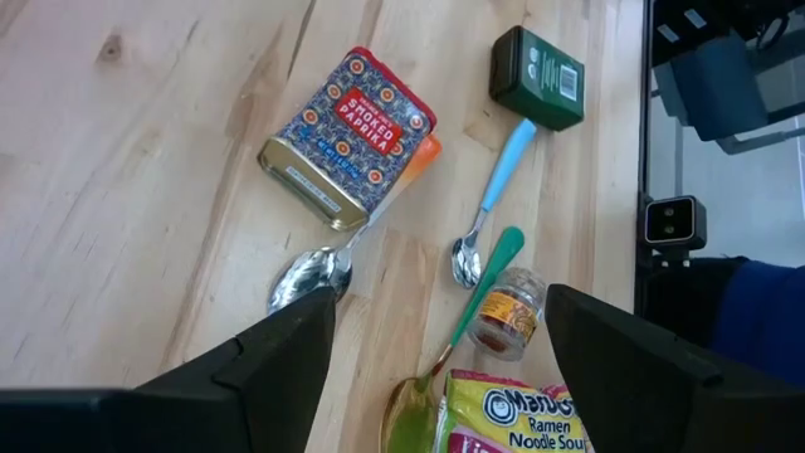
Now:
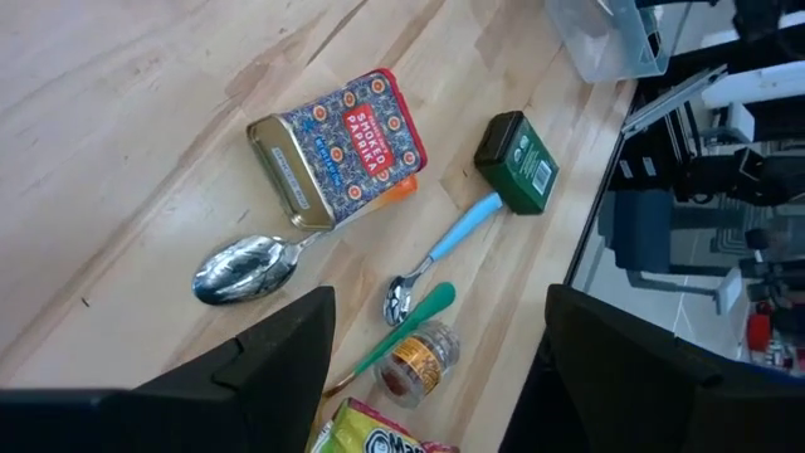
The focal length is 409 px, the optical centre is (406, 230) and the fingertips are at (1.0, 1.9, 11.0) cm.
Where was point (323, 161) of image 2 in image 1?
[332, 160]
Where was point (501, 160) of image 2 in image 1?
[517, 84]
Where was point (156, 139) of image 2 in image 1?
[185, 202]
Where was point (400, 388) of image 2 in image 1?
[500, 344]
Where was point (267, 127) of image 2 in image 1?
[272, 151]
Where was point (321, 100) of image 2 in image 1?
[308, 103]
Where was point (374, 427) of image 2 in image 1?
[487, 389]
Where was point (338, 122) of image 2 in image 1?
[333, 117]
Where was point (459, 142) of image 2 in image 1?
[468, 84]
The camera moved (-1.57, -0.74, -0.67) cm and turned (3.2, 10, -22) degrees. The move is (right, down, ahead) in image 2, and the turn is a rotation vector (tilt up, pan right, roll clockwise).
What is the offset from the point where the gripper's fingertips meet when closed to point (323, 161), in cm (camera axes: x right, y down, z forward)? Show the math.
Match in image 1: (332, 160)
Lens distortion: small
With the camera's turn undone = (332, 160) rotated by (-3.2, -10, 22) degrees = (287, 143)
Disparity in x = 287 − 323 = -36 px
Pixels from centre = 287 − 406 = -119 px
Depth = (focal length × move right − pixels from centre × move ahead) ÷ disparity = (409 × (-1.57) − (-119) × (-0.67)) ÷ (-36) = (-642.13 − 79.73) ÷ (-36) = -721.86 ÷ (-36) = 20.1 cm
Right of the camera = (x − centre x) × depth ÷ focal length = (323 − 406) × 20.1 ÷ 409 = -4.1 cm
Down from the camera = (y − centre y) × depth ÷ focal length = (161 − 230) × 20.1 ÷ 409 = -3.4 cm
Offset = (right, down, depth) − fingertips = (-4.1, -3.4, 20.1) − (1.0, 1.9, 11.0) = (-5.1, -5.3, 9.1) cm
Would closing now pinch that exact spot? no
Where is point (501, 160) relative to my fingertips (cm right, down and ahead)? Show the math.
Match in image 1: (517, 84)
Lens distortion: small, but the parallax is too slight for a reliable depth
Estimated depth ≈ 34.1 cm
Right of the camera = (x − centre x) × depth ÷ focal length = (501 − 406) × 34.1 ÷ 409 = 7.9 cm
Down from the camera = (y − centre y) × depth ÷ focal length = (160 − 230) × 34.1 ÷ 409 = -5.8 cm
Offset = (right, down, depth) − fingertips = (7.9, -5.8, 34.1) − (1.0, 1.9, 11.0) = (6.9, -7.7, 23.1) cm
Would closing now pinch that exact spot? no
